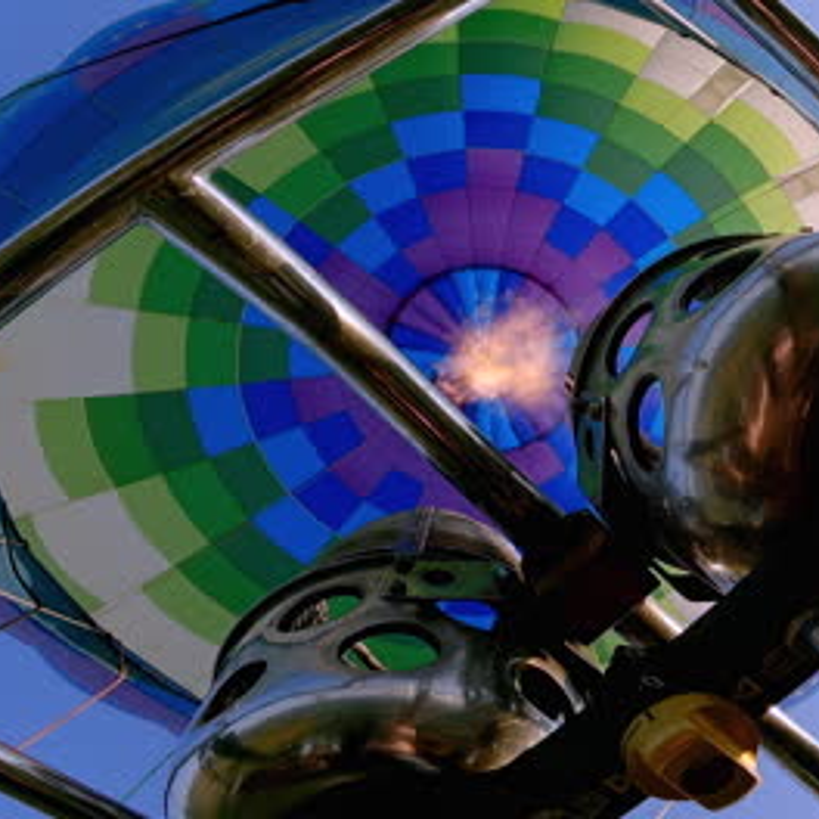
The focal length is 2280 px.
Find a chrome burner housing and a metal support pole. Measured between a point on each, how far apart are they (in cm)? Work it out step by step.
Chrome burner housing: at (749, 380), depth ~ 178.2 cm
Metal support pole: at (352, 349), depth ~ 193.0 cm
Offset across the image ~ 32.8 cm
Depth offset = 193.0 - 178.2 = 14.8 cm
Straight-line distance = sqrt(offset across the image**2 + depth offset**2) = sqrt(32.8**2 + 14.8**2) = 36.0 cm
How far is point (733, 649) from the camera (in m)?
1.65
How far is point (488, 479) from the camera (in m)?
1.95
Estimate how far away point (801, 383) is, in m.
1.76
